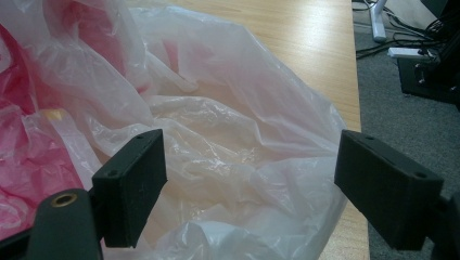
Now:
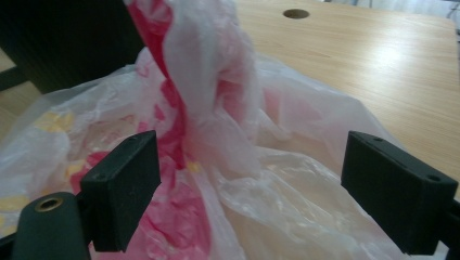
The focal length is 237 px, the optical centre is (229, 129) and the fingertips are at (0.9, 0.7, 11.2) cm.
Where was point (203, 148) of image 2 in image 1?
[69, 93]
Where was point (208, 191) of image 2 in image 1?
[76, 139]
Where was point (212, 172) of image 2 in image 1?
[85, 121]
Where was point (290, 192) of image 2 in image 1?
[191, 136]
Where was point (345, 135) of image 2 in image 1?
[244, 73]
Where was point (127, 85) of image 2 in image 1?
out of view
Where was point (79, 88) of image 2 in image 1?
out of view
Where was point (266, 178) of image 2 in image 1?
[164, 125]
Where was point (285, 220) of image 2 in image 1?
[181, 161]
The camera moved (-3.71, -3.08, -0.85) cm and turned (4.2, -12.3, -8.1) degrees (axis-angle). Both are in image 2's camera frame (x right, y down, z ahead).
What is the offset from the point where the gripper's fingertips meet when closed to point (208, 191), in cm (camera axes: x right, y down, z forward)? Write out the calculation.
Same point in image 1: (76, 139)
Lens distortion: small
Corrected for the turn = (76, 139) rotated by (-4.2, 12.3, 8.1) degrees = (139, 138)
Parallax in x = 139 − 208 = -69 px
Pixels from centre = 139 − 229 = -90 px
Depth = (focal length × move right − pixels from centre × move ahead) ÷ parallax = (237 × (-3.71) − (-90) × (-0.85)) ÷ (-69) = (-879.27 − 76.5) ÷ (-69) = -955.77 ÷ (-69) = 13.9 cm
Right of the camera = (x − centre x) × depth ÷ focal length = (208 − 229) × 13.9 ÷ 237 = -1.2 cm
Down from the camera = (y − centre y) × depth ÷ focal length = (191 − 129) × 13.9 ÷ 237 = 3.6 cm
From the fingertips = (right, down, depth) − fingertips = (-1.2, 3.6, 13.9) − (0.9, 0.7, 11.2) = (-2.1, 2.9, 2.7) cm
Would closing now pinch that exact spot? no
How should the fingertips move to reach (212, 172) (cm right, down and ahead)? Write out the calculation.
Same point in image 1: (85, 121)
Lens distortion: small
Corrected for the turn = (85, 121) rotated by (-4.2, 12.3, 8.1) degrees = (149, 123)
Parallax in x = 149 − 212 = -63 px
Pixels from centre = 149 − 229 = -80 px
Depth = (focal length × move right − pixels from centre × move ahead) ÷ parallax = (237 × (-3.71) − (-80) × (-0.85)) ÷ (-63) = (-879.27 − 68) ÷ (-63) = -947.27 ÷ (-63) = 15.0 cm
Right of the camera = (x − centre x) × depth ÷ focal length = (212 − 229) × 15.0 ÷ 237 = -1.1 cm
Down from the camera = (y − centre y) × depth ÷ focal length = (172 − 129) × 15.0 ÷ 237 = 2.7 cm
From the fingertips = (right, down, depth) − fingertips = (-1.1, 2.7, 15.0) − (0.9, 0.7, 11.2) = (-2.0, 2.0, 3.8) cm
Would closing now pinch that exact spot? no
